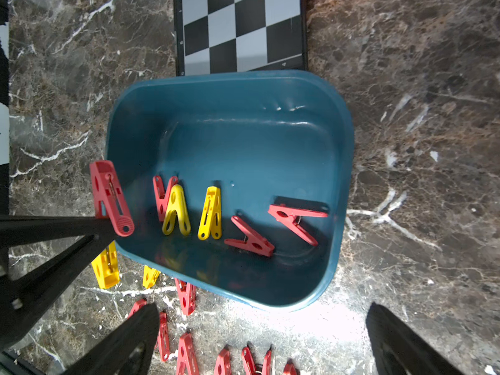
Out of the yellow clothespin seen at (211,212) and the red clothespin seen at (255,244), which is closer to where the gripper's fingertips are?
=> The red clothespin.
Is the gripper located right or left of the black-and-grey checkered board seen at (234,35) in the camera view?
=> Right.
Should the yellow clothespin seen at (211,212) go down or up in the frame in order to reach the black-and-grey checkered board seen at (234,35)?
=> Up.
